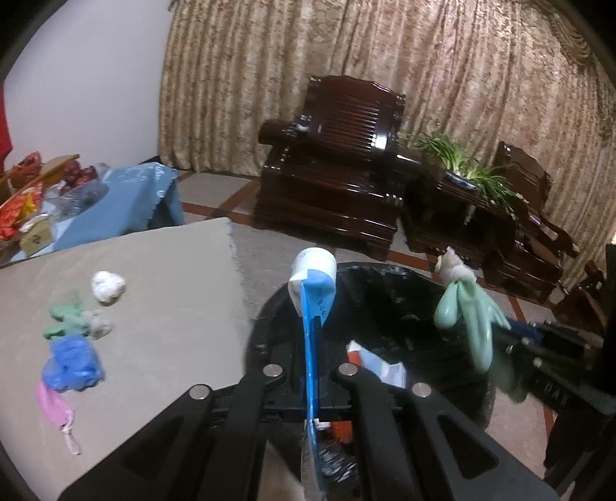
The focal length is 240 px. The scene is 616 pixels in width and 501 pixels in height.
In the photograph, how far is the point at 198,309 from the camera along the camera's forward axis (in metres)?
0.308

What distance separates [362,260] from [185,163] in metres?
1.971

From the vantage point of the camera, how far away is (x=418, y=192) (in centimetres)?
145.1

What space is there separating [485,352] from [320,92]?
1.776 metres

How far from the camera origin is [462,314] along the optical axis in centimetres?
14.9

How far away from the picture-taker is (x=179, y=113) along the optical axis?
67.47 inches

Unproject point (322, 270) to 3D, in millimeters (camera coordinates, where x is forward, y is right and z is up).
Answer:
(132, 9, -5)

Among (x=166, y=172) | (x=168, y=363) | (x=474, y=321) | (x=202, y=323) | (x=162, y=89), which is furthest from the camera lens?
(x=162, y=89)

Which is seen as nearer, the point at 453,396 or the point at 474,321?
the point at 474,321

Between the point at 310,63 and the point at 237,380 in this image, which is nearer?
the point at 237,380

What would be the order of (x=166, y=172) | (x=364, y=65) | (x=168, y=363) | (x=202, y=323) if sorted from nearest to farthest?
1. (x=168, y=363)
2. (x=202, y=323)
3. (x=166, y=172)
4. (x=364, y=65)

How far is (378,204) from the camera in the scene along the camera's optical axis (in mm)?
1142

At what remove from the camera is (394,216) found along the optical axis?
1.156 metres

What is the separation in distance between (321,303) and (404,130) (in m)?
1.877

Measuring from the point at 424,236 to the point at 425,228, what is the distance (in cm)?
5.3

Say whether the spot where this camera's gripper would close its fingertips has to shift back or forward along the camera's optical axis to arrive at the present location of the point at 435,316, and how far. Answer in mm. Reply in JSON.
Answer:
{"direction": "forward", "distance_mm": 21}

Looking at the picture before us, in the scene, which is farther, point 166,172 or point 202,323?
point 166,172

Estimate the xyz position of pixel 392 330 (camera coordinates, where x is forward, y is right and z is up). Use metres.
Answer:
(0.416, 0.160, -0.130)

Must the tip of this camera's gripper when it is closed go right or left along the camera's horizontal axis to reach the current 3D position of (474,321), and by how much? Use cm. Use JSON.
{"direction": "right", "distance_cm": 11.9}

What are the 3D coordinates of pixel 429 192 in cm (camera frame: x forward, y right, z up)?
(125.0, 74.0, 42.0)

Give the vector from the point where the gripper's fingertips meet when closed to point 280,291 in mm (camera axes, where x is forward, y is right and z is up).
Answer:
(194, -37, -6)

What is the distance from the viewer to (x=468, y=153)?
4.698 ft

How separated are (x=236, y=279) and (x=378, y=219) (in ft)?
3.190

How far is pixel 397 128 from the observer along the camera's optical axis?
1357 millimetres

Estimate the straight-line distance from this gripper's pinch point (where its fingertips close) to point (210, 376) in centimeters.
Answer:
18.6

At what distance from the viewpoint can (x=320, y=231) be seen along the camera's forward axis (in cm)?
144.7

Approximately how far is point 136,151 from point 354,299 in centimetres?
241.6
